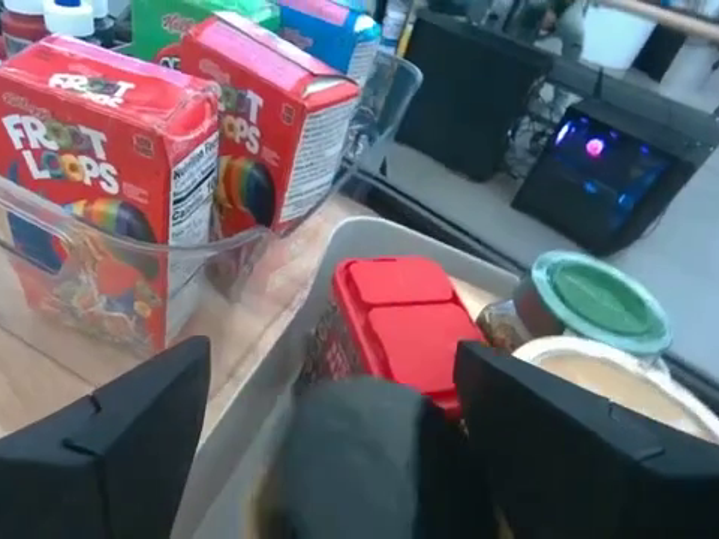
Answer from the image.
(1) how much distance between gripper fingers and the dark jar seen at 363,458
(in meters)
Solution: 0.023 m
